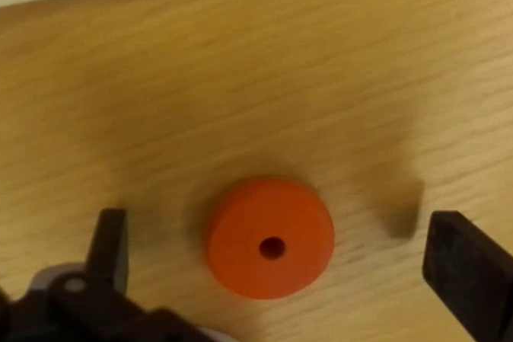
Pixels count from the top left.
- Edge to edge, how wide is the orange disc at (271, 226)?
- roughly 3.6 centimetres
